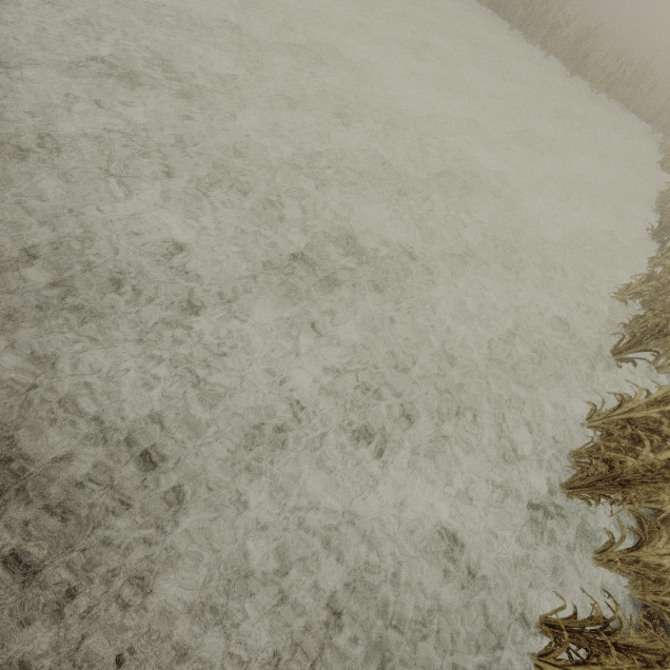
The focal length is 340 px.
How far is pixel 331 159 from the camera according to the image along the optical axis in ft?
23.5

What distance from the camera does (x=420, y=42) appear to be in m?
13.4

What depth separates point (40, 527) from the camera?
291 cm

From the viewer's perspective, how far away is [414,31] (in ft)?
45.5

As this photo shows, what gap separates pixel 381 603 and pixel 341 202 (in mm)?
6210

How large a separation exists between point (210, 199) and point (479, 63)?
15820mm

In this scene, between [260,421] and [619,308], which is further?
[619,308]

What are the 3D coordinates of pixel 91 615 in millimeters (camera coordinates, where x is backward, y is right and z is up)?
(-2766, -2001, -2303)

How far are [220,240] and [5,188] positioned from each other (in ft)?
8.54

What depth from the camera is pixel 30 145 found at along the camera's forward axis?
4.67m

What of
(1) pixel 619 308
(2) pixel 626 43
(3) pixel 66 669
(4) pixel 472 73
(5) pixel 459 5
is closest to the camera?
(3) pixel 66 669

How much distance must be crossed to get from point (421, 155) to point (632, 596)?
30.6ft

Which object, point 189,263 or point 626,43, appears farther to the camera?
point 626,43

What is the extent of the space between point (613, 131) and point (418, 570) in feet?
70.9

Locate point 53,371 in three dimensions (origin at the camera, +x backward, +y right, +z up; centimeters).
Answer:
(-349, -292, -38)

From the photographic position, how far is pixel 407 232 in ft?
22.6

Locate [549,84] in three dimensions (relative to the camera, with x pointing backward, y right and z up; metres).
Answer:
(-16.39, 10.42, 12.17)

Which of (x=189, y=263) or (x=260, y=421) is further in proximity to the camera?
(x=189, y=263)

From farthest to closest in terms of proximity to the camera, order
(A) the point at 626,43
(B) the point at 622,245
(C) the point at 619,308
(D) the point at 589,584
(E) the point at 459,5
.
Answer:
(A) the point at 626,43 → (E) the point at 459,5 → (B) the point at 622,245 → (C) the point at 619,308 → (D) the point at 589,584

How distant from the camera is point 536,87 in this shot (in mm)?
15648

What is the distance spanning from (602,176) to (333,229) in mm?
13024

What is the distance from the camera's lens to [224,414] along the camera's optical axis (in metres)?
3.90

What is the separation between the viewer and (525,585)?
13.6 feet
